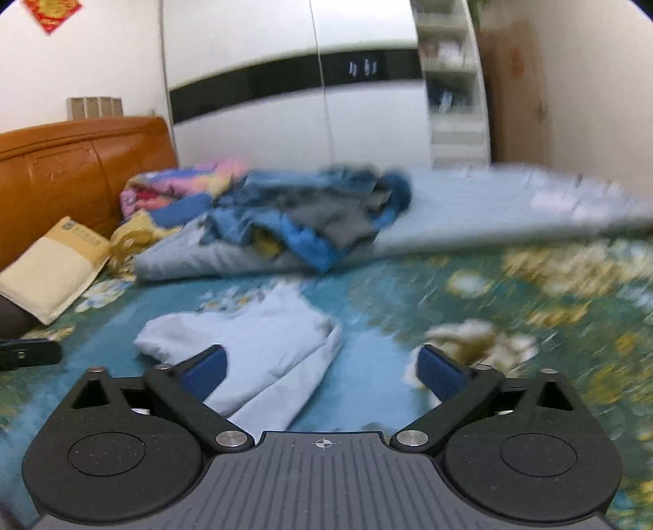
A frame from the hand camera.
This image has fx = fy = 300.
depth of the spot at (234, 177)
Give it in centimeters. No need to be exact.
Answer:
148cm.
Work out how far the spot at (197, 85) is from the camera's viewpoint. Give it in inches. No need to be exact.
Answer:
65in.
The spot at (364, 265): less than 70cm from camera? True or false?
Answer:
True.
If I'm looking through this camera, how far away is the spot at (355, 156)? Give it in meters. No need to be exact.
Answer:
1.79m.
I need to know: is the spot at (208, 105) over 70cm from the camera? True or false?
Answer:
True.
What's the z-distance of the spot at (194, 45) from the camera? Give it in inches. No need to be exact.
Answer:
59in.
